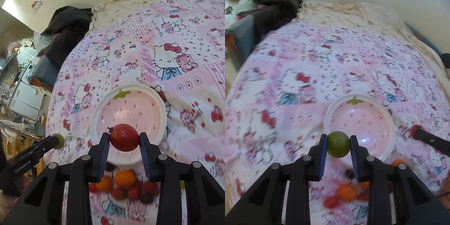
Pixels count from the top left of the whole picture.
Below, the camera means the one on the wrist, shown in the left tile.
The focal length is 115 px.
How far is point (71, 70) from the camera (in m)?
0.48
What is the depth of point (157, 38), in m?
0.32
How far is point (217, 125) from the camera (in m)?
0.16
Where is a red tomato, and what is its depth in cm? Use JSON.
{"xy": [124, 139], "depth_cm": 11.1}
